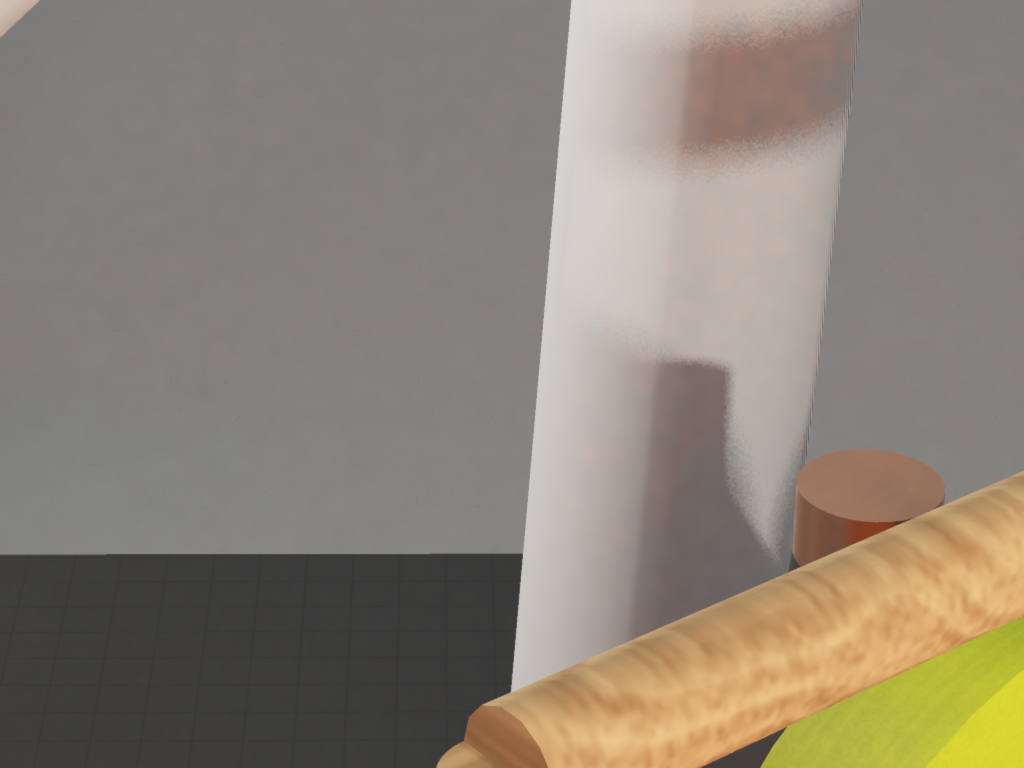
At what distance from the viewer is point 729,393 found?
2.472 ft

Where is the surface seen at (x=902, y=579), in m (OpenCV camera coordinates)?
(0.053, 0.027, 0.429)

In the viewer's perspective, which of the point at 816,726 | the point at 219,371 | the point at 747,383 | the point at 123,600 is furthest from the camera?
the point at 219,371

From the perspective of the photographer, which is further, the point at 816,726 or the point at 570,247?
the point at 570,247

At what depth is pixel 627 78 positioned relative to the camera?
2.390 feet

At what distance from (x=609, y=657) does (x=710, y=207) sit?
33.6 cm

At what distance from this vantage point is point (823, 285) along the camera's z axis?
2.513 feet

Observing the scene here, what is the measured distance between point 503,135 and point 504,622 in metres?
2.397

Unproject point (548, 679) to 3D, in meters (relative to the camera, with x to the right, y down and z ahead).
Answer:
(0.005, 0.038, 0.405)

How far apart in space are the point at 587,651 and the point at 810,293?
10.7cm

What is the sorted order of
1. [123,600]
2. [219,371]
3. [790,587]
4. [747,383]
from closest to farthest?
[790,587] → [747,383] → [123,600] → [219,371]

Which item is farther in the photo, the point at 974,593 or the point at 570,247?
the point at 570,247

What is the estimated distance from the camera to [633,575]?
2.531ft

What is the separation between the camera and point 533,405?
2969 millimetres

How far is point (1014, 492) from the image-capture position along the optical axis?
447 mm

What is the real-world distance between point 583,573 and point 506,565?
0.431 metres

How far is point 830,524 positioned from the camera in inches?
24.62

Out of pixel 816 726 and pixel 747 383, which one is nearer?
pixel 816 726

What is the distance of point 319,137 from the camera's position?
3529mm

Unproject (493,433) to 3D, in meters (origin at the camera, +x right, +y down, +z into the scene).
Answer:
(-0.017, 0.046, 2.920)

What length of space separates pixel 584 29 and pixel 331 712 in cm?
43.6

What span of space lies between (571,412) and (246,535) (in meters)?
2.001

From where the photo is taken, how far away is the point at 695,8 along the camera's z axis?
0.715 meters
